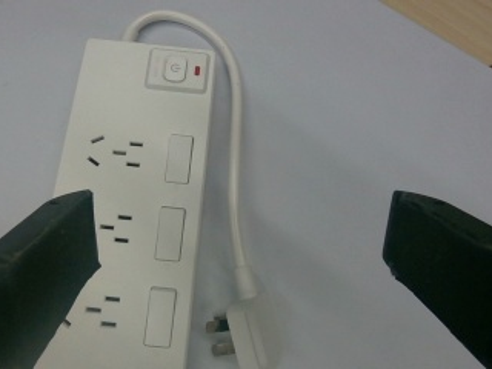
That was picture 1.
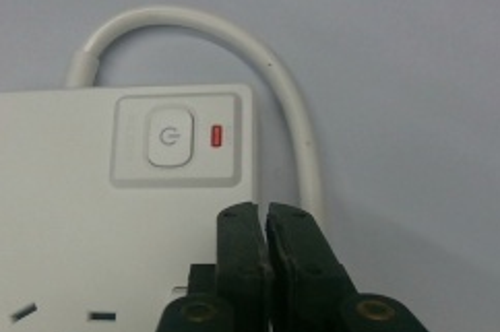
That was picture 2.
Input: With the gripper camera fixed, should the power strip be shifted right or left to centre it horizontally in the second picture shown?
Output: right
